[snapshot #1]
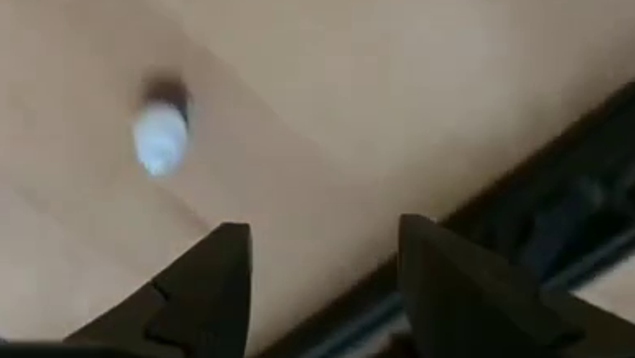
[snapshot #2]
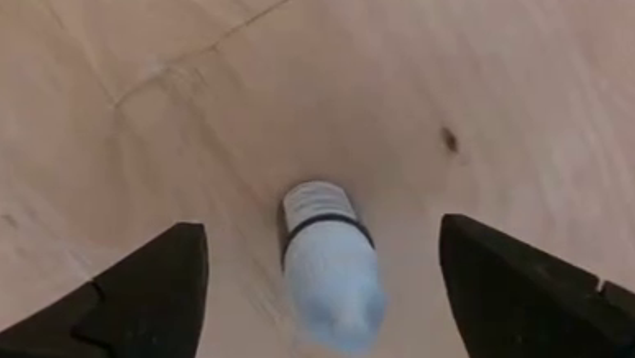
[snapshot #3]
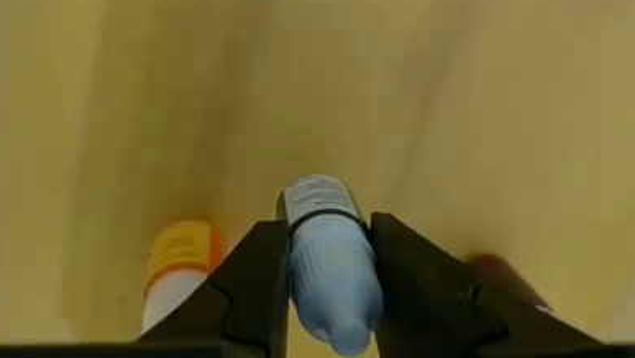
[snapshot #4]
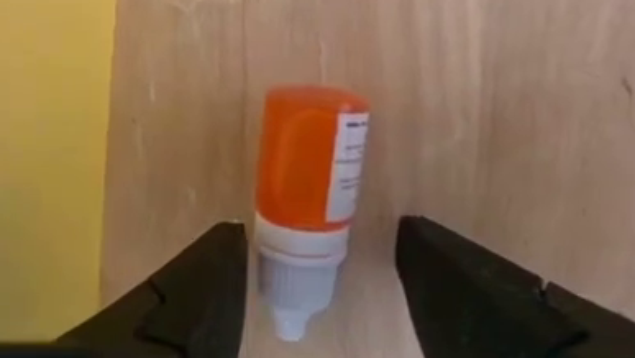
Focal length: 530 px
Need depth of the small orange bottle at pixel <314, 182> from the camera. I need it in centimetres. about 8.5cm
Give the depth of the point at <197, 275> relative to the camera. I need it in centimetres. about 7.6cm
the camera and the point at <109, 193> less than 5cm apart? nope
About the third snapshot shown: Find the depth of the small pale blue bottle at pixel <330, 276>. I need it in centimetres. about 8.7cm
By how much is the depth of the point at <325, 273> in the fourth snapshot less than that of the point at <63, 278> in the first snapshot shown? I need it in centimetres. 15.0cm
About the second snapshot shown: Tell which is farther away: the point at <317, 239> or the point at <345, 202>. the point at <345, 202>
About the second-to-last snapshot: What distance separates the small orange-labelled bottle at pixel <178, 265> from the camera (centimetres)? about 11.5cm
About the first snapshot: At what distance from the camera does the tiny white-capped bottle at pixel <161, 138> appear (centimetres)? about 17.6cm
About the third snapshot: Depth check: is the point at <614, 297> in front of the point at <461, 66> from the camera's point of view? nope
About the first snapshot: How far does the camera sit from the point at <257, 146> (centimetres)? about 21.8cm
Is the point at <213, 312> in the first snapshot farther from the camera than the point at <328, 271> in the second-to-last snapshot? nope
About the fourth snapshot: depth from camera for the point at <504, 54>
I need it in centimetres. about 9.0cm
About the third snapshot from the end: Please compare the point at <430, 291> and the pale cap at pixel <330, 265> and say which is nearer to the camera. the pale cap at pixel <330, 265>
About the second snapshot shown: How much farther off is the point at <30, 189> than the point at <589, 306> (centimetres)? about 4.2cm
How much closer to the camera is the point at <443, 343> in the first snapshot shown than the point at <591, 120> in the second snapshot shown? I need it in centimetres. 3.4cm
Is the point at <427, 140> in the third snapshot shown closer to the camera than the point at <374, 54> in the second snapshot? nope
